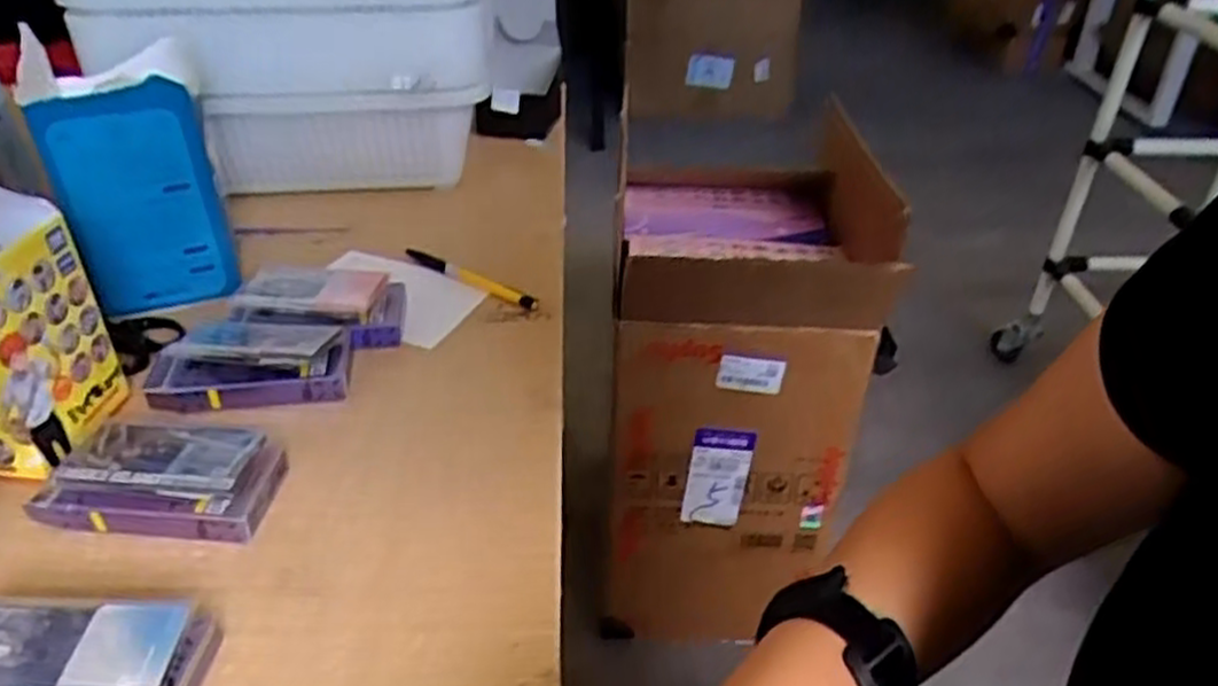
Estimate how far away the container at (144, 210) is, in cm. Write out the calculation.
Opposite edges: (106, 92), (164, 308)
True span ≈ 16.3 cm
Apparent span = sqrt((164 - 106)^2 + (308 - 92)^2) = 224 px
Focal length ≈ 870 px
Depth = focal length * true span / apparent span = 870 * 16.3 / 224 = 63.3 cm
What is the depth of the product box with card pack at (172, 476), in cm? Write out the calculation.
Opposite edges: (52, 471), (279, 487)
True span ≈ 13.0 cm
Apparent span = sqrt((279 - 52)^2 + (487 - 471)^2) = 228 px
Depth = focal length * true span / apparent span = 870 * 13.0 / 228 = 49.6 cm
